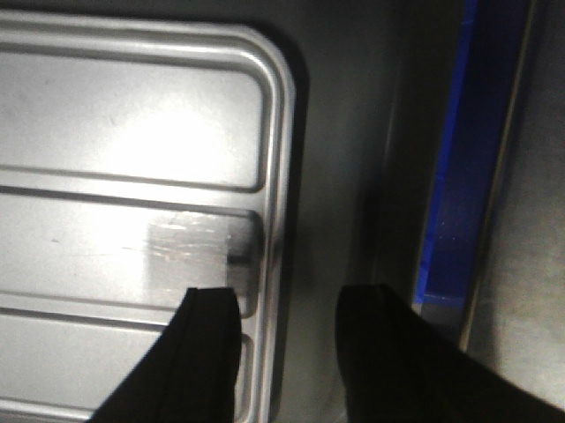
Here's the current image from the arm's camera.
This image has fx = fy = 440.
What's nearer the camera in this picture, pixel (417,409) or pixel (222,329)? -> Pixel (417,409)
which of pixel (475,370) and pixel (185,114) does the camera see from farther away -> Pixel (185,114)
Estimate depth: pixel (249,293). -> 0.147m
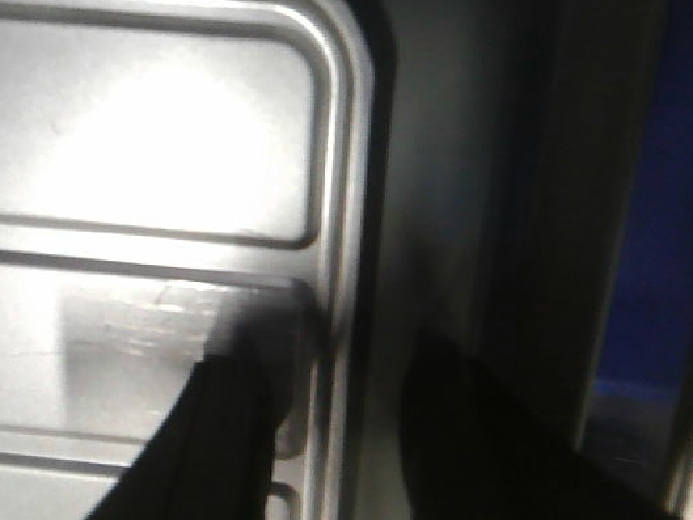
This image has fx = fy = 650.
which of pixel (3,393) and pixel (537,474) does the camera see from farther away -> Pixel (3,393)
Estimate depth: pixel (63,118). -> 0.107m
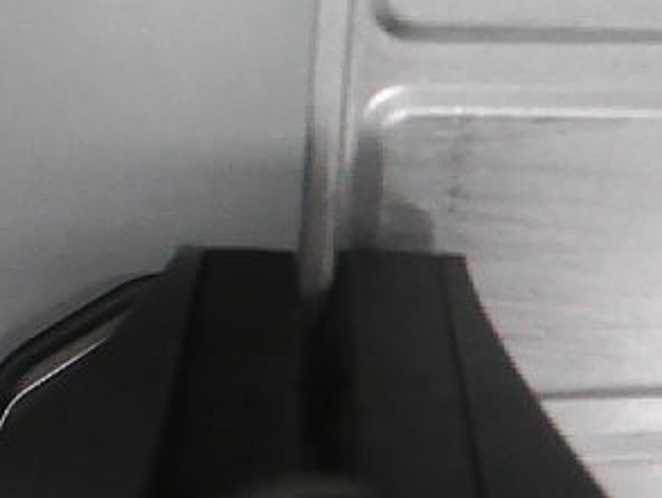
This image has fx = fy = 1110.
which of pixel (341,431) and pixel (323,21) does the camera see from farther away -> Pixel (323,21)
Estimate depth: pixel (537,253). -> 0.156m
